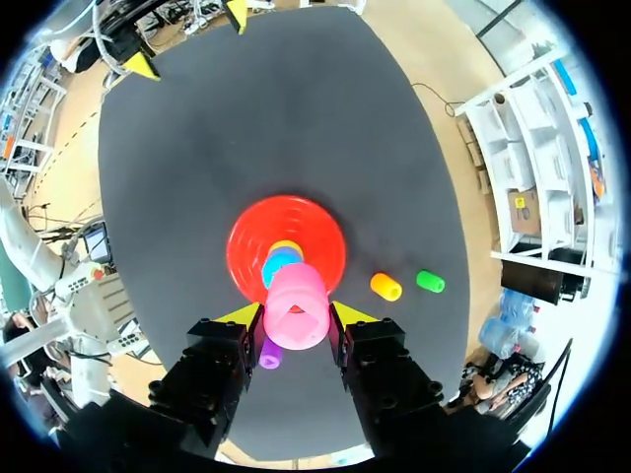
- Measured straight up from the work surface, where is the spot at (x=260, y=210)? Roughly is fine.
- 2 centimeters.
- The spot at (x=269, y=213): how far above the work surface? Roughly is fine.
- 2 centimeters.
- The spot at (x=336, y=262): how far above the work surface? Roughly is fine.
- 2 centimeters.
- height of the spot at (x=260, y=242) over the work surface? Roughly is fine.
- 2 centimeters.
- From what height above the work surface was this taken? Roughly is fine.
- 30 centimeters.
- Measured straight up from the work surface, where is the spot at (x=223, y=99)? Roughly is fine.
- 0 centimeters.
